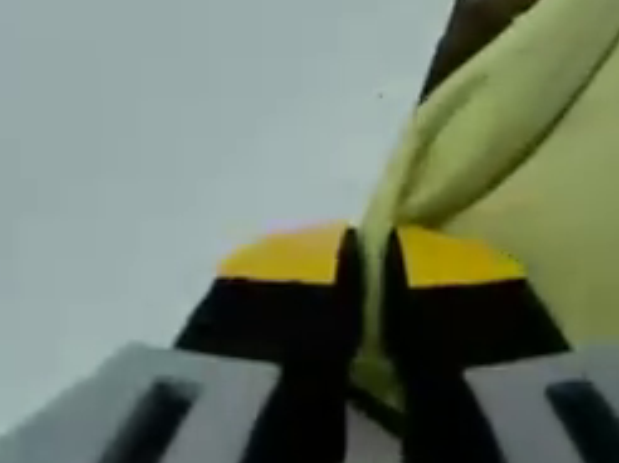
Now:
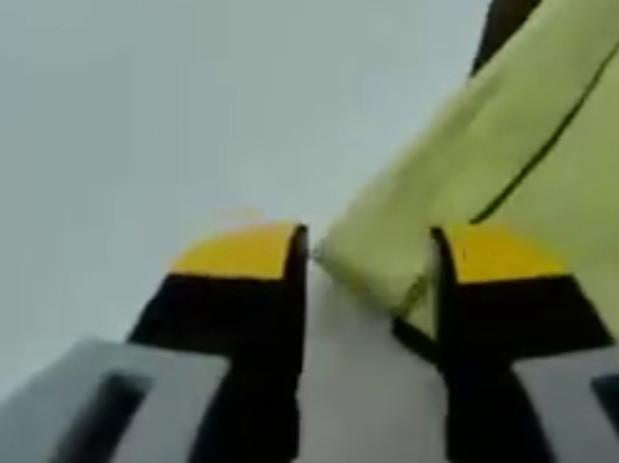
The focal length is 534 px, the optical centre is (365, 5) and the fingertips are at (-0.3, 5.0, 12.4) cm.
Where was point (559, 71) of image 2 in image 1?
[527, 99]
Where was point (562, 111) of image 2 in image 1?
[526, 141]
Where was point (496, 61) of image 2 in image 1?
[451, 88]
